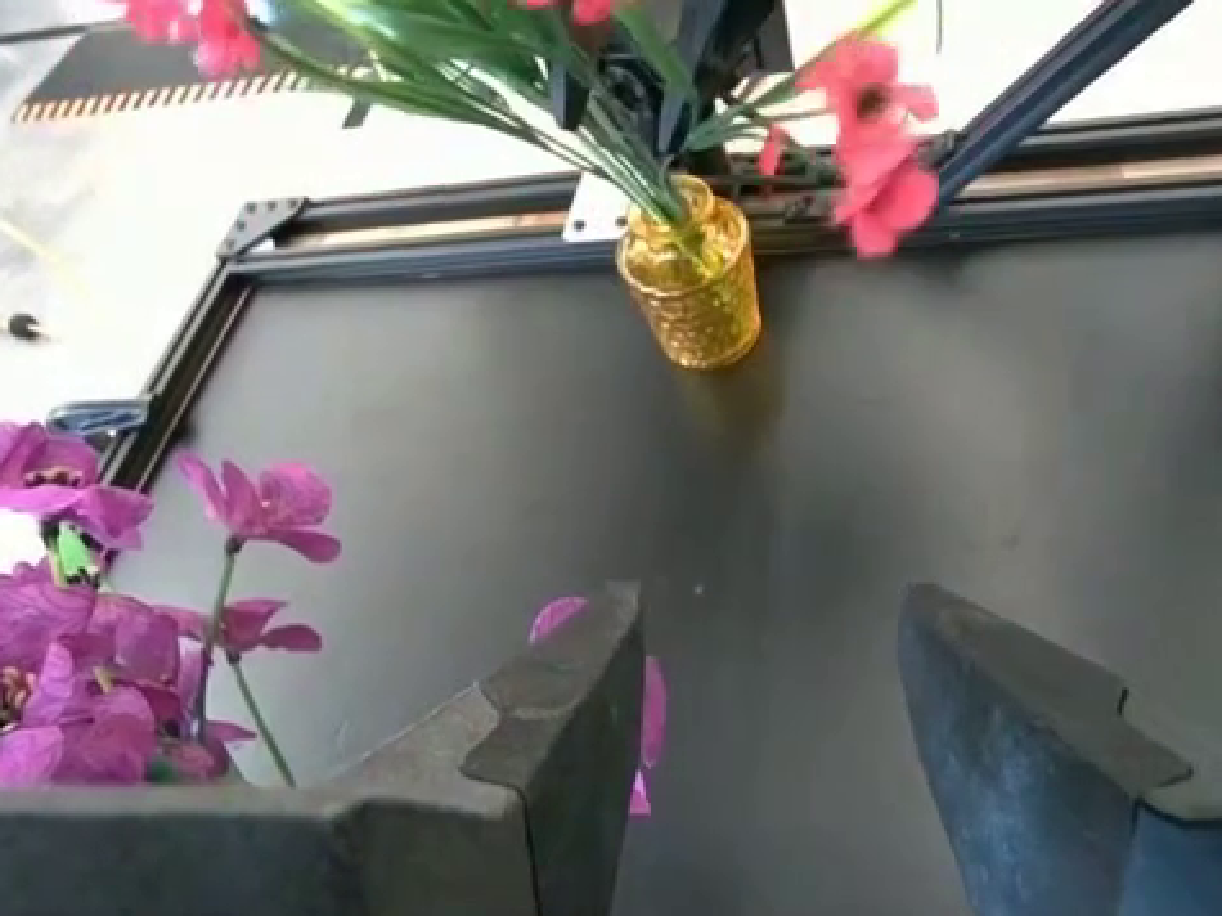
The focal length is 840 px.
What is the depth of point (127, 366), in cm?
213.0
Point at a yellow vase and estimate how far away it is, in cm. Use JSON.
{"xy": [683, 261], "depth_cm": 44.2}
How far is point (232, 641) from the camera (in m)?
0.20
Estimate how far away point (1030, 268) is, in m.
0.48
